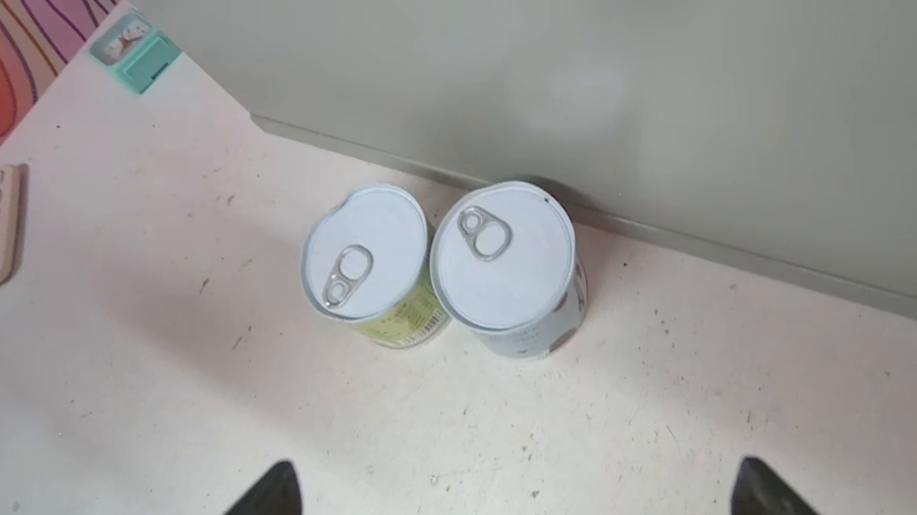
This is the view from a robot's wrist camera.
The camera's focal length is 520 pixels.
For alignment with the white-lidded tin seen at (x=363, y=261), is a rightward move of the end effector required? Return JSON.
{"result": false}
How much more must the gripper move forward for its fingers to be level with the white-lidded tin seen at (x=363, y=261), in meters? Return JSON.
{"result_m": 0.174}
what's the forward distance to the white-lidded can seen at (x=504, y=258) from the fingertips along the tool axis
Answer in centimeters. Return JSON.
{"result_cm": 15.7}
